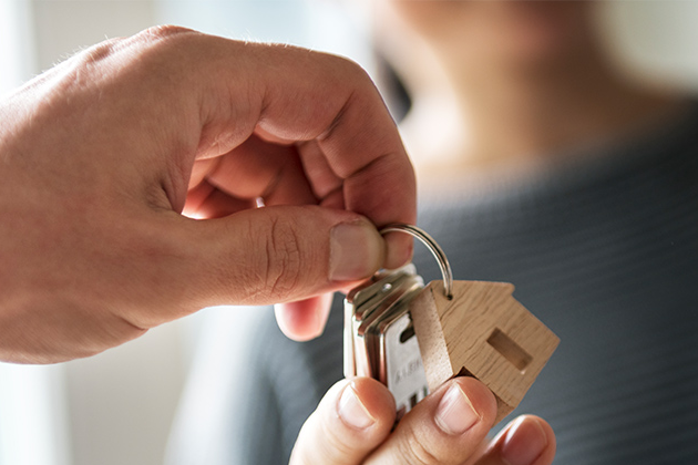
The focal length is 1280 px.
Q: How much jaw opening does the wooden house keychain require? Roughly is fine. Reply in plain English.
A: 5 cm or so.
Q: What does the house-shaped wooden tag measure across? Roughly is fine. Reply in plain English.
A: About 4 cm across.
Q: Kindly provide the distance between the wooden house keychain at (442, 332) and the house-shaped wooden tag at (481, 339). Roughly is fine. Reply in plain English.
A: 1 cm
